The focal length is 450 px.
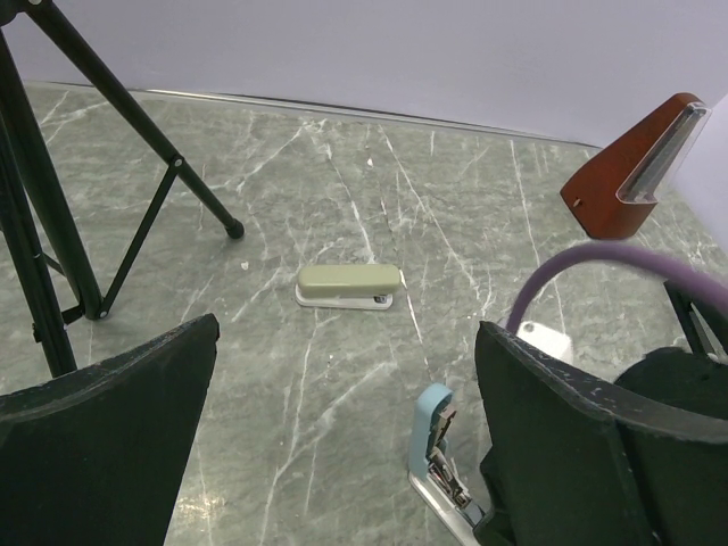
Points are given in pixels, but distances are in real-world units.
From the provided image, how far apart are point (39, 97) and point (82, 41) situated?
39.9 centimetres

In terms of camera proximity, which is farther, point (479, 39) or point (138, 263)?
point (479, 39)

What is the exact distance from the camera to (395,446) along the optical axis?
405 millimetres

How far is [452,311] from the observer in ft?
1.684

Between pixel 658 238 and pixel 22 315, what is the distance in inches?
33.24

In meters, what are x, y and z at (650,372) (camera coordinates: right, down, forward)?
(0.124, 0.042, 0.190)

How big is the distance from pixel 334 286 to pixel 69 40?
281 mm

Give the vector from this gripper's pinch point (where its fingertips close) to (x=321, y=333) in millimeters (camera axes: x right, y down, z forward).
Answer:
(-36, 41, 303)

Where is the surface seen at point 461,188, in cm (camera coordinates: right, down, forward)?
(14.4, -12.8, 64.8)

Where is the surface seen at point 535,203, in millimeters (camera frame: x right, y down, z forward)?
(263, -111, 676)

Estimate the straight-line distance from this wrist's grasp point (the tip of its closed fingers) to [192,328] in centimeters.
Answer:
4.8

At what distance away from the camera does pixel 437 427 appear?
33.1 centimetres

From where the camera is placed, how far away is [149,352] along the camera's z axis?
0.356 ft

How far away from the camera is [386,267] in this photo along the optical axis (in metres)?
0.459

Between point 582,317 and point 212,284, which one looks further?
point 582,317

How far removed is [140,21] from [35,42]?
0.126 metres

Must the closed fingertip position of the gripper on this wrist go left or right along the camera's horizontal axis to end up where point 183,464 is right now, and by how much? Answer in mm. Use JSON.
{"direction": "left", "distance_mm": 44}

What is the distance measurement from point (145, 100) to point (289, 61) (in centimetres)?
20.2

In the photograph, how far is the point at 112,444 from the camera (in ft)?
0.288

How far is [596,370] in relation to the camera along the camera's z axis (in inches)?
20.42

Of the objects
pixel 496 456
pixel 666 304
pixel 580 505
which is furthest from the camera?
pixel 666 304

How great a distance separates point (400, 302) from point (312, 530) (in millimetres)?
244

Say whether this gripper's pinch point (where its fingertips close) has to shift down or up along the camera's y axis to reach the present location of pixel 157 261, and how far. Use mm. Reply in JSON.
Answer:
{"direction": "up", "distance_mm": 33}

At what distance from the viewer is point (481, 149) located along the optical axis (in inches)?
28.31

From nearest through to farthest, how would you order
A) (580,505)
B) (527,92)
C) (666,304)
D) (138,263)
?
(580,505), (138,263), (666,304), (527,92)

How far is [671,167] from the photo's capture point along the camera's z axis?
0.608 meters

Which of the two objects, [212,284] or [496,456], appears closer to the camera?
[496,456]
